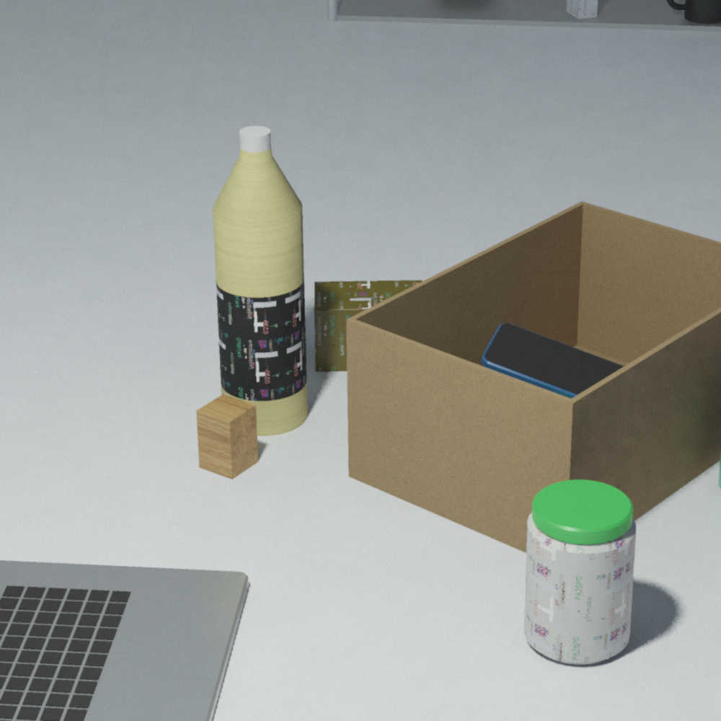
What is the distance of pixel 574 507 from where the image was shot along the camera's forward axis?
5.356ft

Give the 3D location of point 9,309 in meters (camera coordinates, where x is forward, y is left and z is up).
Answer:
(2.293, 0.404, 0.059)

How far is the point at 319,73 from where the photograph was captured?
3034 mm

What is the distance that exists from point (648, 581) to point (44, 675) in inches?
21.19

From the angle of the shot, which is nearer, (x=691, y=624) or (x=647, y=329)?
(x=691, y=624)

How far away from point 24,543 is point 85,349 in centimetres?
40.2

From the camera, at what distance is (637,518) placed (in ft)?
6.13

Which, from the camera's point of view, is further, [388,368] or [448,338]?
[448,338]

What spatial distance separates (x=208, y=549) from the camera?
6.001ft

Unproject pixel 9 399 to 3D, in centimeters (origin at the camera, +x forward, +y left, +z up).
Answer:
(209.5, 37.0, -4.1)

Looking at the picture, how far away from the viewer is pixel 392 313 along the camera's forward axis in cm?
191.1

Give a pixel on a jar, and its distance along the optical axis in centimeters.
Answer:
[580,572], 161.5 centimeters

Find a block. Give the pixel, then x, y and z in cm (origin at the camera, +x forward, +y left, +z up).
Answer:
[227, 436], at (192.2, 12.8, -7.3)

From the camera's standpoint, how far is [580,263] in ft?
7.04

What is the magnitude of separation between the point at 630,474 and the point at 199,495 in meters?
0.41

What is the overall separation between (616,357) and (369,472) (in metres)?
0.38

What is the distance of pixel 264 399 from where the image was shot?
6.563 feet

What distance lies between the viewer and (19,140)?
2.79 m
